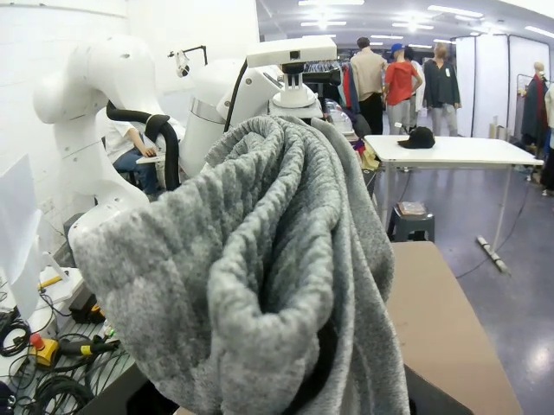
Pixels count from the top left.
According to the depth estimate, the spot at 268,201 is 9 cm from the camera.
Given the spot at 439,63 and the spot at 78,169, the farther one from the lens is the spot at 439,63.
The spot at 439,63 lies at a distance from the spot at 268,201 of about 465 cm.
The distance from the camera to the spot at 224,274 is 7 cm.
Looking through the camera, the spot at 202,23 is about 345 cm away.
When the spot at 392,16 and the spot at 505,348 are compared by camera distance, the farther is the spot at 392,16.
